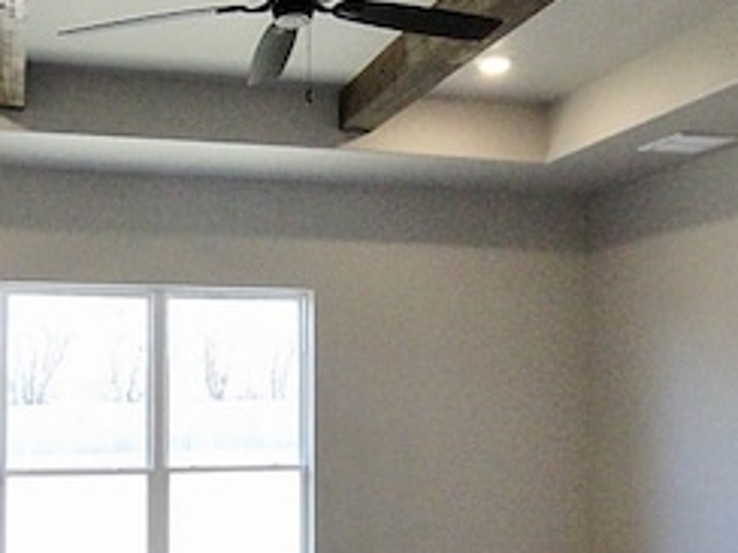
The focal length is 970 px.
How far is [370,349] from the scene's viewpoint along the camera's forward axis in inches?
219

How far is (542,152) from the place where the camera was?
5.27 m

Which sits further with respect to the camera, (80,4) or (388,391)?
(388,391)

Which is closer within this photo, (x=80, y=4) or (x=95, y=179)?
(x=80, y=4)

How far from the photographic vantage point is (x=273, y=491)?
538cm

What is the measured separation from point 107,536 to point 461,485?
2.04 metres

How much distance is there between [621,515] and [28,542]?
3294 millimetres

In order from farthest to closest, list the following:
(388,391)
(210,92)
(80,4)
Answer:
(388,391) → (210,92) → (80,4)

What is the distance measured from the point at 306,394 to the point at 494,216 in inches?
60.2

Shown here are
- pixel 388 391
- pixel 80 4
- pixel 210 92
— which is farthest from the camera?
pixel 388 391

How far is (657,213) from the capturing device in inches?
219

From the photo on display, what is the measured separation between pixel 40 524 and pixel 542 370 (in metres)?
3.02

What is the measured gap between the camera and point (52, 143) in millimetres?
4519

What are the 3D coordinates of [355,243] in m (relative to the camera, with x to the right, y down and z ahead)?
(-0.10, -0.18, 5.61)

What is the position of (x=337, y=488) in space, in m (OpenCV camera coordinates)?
(-0.19, 1.19, 5.40)

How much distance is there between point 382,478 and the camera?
5.50 metres

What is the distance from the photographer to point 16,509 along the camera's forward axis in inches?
189

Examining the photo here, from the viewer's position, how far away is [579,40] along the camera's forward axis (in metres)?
4.34

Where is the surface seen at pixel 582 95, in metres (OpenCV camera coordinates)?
(0.99, -0.86, 5.01)

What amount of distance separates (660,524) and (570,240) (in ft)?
5.66

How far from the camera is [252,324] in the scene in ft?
17.9

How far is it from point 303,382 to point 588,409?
1735mm
